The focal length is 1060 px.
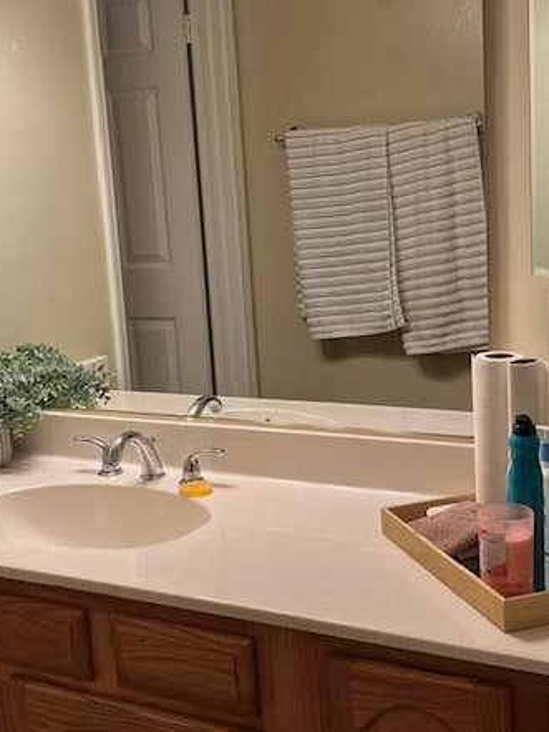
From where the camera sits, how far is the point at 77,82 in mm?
2250

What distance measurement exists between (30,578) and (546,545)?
0.82 metres

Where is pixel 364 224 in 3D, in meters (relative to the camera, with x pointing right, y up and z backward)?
(0.16, 0.26, -1.96)

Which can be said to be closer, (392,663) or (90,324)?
(392,663)

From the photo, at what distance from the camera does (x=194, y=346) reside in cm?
220

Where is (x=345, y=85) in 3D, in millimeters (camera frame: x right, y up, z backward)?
(128, 507, -1908)

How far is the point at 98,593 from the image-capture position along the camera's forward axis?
170 cm

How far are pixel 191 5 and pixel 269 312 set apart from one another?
615mm

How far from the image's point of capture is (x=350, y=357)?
202cm

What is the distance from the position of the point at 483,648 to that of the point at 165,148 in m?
1.21

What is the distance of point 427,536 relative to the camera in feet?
5.50

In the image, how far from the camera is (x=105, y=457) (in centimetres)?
217

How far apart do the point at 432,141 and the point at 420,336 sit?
0.35 metres

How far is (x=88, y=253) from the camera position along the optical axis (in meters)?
2.32

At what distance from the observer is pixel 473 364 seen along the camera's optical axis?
1703mm

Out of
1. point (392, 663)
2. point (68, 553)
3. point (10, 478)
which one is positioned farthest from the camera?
point (10, 478)

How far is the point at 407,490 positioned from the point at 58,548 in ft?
2.27

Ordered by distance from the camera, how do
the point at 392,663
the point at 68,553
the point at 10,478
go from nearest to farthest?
the point at 392,663 < the point at 68,553 < the point at 10,478

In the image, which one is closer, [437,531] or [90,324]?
[437,531]

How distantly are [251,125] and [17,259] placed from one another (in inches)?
27.8

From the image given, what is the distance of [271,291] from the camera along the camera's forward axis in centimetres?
207

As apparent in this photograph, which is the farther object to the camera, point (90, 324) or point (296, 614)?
point (90, 324)

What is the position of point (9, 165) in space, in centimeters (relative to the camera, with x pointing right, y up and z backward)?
(-60, 46, -237)
